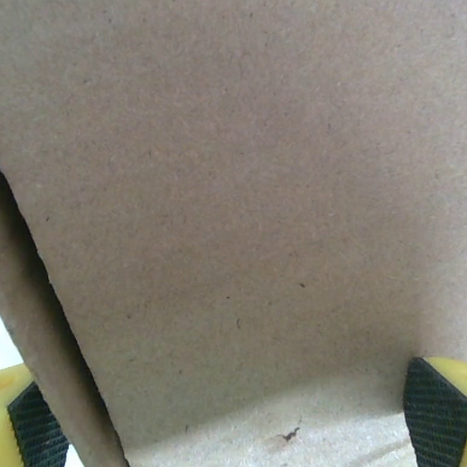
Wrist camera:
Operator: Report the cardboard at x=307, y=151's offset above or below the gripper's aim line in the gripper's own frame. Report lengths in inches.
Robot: up: 1.9
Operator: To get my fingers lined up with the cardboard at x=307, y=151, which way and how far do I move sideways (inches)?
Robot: right: 0.4
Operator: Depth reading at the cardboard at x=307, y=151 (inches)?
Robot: 2.9
